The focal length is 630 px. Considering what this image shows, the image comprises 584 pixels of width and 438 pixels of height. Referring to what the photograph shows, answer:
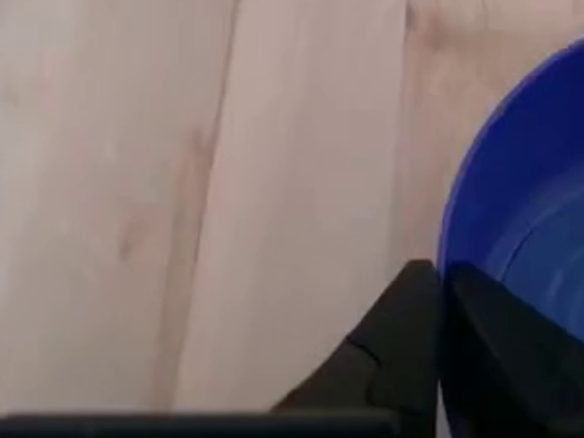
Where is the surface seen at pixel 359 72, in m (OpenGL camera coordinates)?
(0.019, 0.041, -0.172)

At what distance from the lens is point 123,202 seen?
0.167m

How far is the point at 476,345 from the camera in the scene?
0.254 feet

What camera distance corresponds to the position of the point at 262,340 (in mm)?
154

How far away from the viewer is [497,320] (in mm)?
79

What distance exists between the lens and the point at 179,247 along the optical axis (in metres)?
0.162

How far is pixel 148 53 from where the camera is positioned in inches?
7.03

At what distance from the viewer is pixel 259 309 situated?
6.15 inches

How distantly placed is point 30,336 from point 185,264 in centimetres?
3.9

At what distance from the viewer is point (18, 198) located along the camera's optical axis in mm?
169

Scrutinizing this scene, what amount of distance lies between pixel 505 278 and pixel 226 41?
0.102 metres

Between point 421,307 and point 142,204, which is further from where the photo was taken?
point 142,204

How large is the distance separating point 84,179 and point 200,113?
34 millimetres

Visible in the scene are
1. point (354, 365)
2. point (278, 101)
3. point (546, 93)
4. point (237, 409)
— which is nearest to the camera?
point (354, 365)

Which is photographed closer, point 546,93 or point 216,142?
point 546,93

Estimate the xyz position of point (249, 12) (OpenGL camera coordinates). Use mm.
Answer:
(-12, 59, -180)

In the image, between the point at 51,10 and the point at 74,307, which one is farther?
the point at 51,10

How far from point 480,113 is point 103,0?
4.37 inches

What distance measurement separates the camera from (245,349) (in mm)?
154

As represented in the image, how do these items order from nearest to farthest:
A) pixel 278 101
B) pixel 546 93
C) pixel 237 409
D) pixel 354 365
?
pixel 354 365 → pixel 546 93 → pixel 237 409 → pixel 278 101

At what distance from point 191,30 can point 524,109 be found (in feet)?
0.338

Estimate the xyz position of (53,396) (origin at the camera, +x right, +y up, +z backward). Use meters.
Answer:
(-0.054, -0.040, -0.155)

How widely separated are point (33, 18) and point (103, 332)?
3.60 inches
